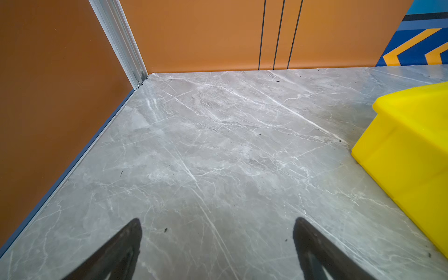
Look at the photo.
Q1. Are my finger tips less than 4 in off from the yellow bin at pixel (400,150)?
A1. no

